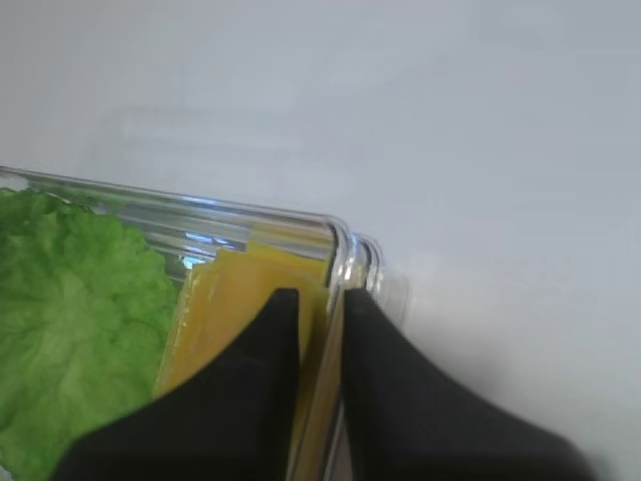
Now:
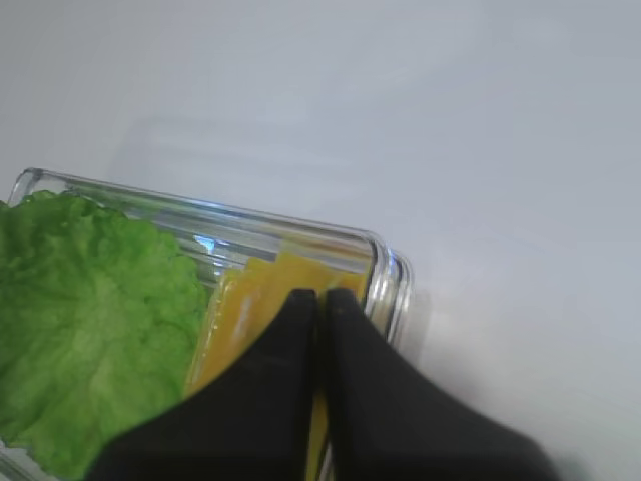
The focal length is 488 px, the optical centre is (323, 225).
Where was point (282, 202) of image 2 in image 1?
[255, 191]
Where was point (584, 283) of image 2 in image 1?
[566, 261]
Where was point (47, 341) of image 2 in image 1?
[14, 344]
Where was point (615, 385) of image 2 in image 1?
[601, 368]
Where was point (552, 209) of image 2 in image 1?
[531, 186]
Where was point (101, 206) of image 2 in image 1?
[67, 202]
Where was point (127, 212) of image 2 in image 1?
[94, 207]
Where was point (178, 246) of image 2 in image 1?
[145, 240]
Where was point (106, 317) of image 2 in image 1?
[74, 317]
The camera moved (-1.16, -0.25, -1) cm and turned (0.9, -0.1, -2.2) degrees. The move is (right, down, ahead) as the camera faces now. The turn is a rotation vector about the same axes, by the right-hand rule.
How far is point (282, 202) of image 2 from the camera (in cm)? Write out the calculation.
In image 1: (255, 191)
Lens distortion: small
Corrected for the turn = (255, 191) rotated by (-0.9, 0.1, 2.2) degrees = (257, 196)
Disparity in x = 257 - 282 = -25 px
Pixels from centre = 257 - 323 = -66 px
Depth = (focal length * move right - pixels from centre * move ahead) / disparity = (488 * (-1.16) - (-66) * (-1)) / (-25) = (-566.08 - 66) / (-25) = -632.08 / (-25) = 25.3 cm
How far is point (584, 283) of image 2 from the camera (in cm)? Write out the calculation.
In image 1: (566, 261)
Lens distortion: small
Corrected for the turn = (566, 261) rotated by (-0.9, 0.1, 2.2) degrees = (566, 278)
Disparity in x = 566 - 584 = -18 px
Pixels from centre = 566 - 323 = 243 px
Depth = (focal length * move right - pixels from centre * move ahead) / disparity = (488 * (-1.16) - 243 * (-1)) / (-18) = (-566.08 - (-243)) / (-18) = -323.08 / (-18) = 17.9 cm
